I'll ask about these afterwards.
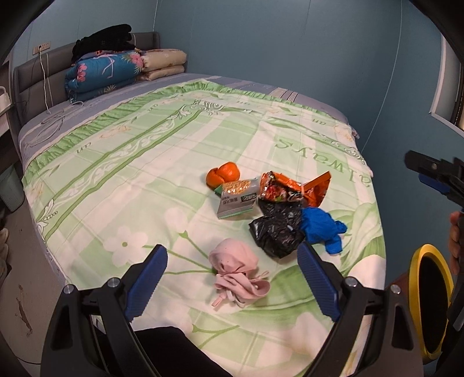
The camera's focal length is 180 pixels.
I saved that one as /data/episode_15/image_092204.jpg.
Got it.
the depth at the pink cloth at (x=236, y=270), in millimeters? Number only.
197
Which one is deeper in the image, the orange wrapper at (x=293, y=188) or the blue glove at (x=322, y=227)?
orange wrapper
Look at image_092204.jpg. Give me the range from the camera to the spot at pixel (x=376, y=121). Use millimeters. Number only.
1120
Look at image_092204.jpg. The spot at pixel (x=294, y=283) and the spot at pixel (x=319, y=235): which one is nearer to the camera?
spot at pixel (x=294, y=283)
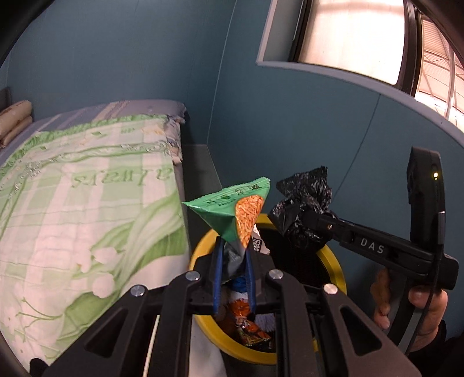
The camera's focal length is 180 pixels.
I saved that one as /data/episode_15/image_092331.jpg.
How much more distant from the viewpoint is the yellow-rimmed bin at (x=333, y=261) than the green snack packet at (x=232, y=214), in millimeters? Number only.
181
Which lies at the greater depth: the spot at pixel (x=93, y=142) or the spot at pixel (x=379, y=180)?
spot at pixel (x=93, y=142)
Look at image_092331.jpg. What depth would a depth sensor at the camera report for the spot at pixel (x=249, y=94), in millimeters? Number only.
803
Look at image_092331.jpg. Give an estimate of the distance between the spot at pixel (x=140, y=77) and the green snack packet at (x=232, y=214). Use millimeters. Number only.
1687
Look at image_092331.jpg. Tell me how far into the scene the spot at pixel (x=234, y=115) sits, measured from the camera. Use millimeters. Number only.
1010
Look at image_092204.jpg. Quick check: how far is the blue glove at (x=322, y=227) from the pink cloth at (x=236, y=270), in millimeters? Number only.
156
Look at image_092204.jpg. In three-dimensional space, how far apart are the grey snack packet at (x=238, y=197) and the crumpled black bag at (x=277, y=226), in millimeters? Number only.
75
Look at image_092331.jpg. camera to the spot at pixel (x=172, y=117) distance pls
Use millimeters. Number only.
906
